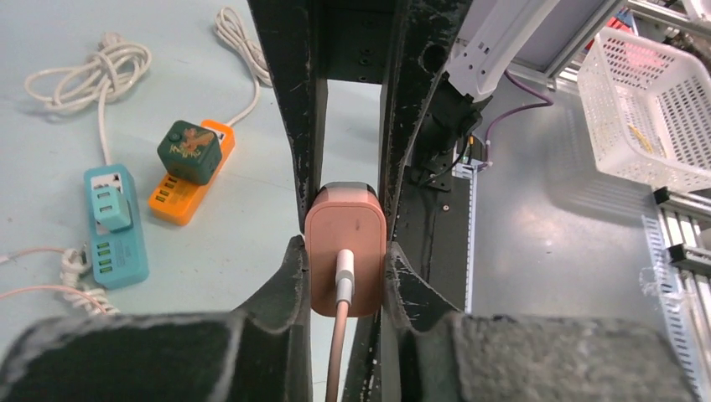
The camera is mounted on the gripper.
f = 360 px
- If y increases upward from the bottom of the image, is the y of the orange power strip @ <176, 197> minus the y of the teal power strip @ <119, 260> negative or positive?
= positive
- If pixels are streamed from the bottom row upward, does the teal power strip @ <119, 260> arrive after the dark green cube adapter?
= no
- Suppose a half-photo thumbnail must include the orange power strip @ <176, 197>. Which half, left or right, should it show?
= left
- Trimming one side off the image so that the plug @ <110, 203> is cut out, which side goes, the right or left?
= left
